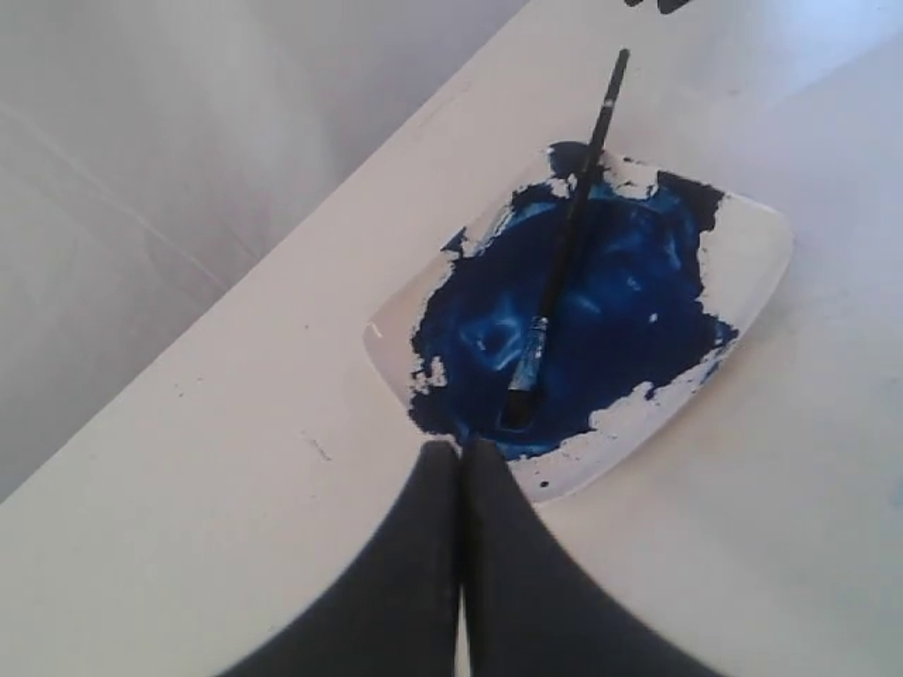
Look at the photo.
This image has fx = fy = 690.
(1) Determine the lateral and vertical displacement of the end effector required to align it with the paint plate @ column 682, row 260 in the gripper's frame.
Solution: right: 14.2 cm / down: 5.2 cm
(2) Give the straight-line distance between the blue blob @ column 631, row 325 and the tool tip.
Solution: roughly 32.2 cm
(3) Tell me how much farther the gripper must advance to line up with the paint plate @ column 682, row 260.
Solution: roughly 31.3 cm
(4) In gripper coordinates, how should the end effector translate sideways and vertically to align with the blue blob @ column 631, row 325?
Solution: right: 10.9 cm / down: 8.6 cm
